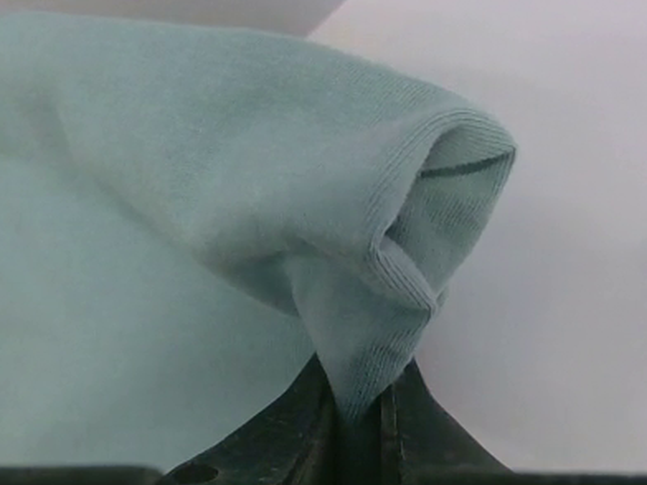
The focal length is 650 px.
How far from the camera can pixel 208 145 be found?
147 mm

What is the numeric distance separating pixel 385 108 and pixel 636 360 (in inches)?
9.38

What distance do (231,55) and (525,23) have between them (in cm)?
24.5

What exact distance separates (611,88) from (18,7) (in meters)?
0.371

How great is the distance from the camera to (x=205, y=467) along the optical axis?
0.253 feet

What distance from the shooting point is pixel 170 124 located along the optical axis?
0.155 m

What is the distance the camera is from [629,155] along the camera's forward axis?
0.982 feet

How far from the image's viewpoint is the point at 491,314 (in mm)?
378

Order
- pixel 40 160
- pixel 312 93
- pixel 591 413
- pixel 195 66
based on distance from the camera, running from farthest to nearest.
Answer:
pixel 591 413, pixel 40 160, pixel 195 66, pixel 312 93

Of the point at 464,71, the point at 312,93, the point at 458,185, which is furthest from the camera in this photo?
the point at 464,71

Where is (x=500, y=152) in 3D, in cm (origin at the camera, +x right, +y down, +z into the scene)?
(3.1, -1.6, 11.3)

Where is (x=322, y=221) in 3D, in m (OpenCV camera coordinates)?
(0.000, -0.003, 0.112)

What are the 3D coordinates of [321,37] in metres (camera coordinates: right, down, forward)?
(-0.001, -0.160, 0.515)

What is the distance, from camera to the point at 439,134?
0.359 feet

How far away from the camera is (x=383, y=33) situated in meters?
0.449

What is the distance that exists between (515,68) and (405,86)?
25.4 centimetres

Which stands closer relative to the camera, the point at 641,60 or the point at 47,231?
the point at 47,231

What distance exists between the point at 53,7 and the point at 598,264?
380 millimetres

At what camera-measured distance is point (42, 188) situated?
0.232 meters

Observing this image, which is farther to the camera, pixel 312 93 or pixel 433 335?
pixel 433 335

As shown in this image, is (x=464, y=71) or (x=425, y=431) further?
(x=464, y=71)

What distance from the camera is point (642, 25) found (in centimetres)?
29.1

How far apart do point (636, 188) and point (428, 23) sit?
180 mm
